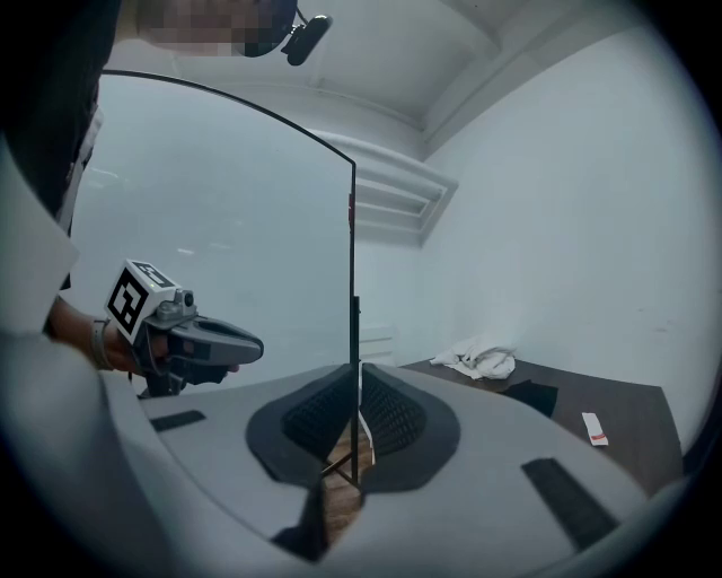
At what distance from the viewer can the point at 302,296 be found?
1.573ft

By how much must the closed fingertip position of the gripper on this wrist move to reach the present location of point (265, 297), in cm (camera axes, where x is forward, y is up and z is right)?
(29.0, 1.6, -24.3)

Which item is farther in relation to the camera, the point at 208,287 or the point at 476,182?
the point at 476,182

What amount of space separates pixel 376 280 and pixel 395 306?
0.296 m

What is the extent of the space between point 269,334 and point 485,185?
1.430 m

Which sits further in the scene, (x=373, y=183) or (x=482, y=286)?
(x=373, y=183)

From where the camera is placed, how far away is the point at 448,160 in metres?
1.180

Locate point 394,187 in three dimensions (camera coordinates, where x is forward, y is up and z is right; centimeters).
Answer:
(136.6, 83.4, 26.7)

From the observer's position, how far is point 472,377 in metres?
0.664

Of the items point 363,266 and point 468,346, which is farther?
point 363,266

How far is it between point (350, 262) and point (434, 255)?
1.060 meters

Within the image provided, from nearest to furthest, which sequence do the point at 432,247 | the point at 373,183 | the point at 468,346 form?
the point at 468,346, the point at 373,183, the point at 432,247

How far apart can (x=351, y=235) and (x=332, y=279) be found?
18.8cm

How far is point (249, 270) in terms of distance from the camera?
36.8cm

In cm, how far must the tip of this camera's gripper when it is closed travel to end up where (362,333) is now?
132.0

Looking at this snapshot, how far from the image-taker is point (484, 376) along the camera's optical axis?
63.4 centimetres

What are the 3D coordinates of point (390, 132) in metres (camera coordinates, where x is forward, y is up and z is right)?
(1.371, 1.516, 0.273)

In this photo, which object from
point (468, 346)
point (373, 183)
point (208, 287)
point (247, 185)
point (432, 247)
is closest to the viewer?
point (208, 287)

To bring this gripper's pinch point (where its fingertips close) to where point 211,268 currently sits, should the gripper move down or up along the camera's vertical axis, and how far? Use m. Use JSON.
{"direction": "up", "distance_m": 0.086}

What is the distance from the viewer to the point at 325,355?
1.726 feet

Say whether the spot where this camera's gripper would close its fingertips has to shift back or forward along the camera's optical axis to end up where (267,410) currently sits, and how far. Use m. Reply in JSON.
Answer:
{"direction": "back", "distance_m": 0.057}

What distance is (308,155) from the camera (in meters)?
0.478

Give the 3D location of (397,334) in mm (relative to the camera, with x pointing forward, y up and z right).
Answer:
(1488, -470, 307)

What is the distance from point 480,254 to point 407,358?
1.100 meters

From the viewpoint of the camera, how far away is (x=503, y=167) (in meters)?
0.763

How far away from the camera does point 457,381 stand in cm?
66.4

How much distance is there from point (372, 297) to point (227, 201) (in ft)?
4.013
